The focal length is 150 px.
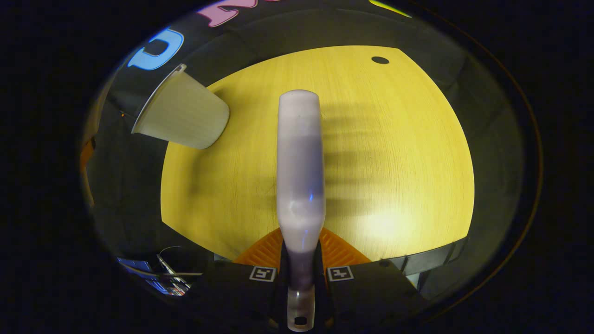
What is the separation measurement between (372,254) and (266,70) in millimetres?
600

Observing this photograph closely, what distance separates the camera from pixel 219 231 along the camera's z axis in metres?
0.299

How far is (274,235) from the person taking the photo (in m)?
0.118

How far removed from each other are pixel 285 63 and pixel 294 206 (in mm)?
480

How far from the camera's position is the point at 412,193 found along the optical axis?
0.194 m

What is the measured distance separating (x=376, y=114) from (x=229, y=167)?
341 millimetres

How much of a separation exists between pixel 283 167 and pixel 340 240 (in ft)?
0.269

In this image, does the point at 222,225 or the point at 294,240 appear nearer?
the point at 294,240

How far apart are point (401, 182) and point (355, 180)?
0.277 feet

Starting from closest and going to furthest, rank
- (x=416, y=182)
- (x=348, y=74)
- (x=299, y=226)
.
1. (x=299, y=226)
2. (x=416, y=182)
3. (x=348, y=74)

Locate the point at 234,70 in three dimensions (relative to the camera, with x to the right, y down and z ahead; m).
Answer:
(-0.262, -0.471, 0.437)

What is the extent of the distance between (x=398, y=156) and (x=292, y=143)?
0.696ft

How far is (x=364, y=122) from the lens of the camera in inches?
9.57

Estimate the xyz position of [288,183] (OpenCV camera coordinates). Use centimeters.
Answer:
(-0.6, 1.0, 9.7)

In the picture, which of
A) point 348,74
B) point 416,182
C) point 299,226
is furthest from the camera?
point 348,74

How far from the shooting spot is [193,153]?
381mm

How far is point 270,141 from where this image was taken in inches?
11.71

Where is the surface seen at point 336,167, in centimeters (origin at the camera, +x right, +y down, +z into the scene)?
(6.6, -0.6, 24.6)

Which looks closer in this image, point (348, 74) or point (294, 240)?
point (294, 240)

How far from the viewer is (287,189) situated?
0.316 ft

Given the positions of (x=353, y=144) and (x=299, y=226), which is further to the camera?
(x=353, y=144)

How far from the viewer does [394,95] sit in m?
0.228

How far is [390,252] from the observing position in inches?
7.37
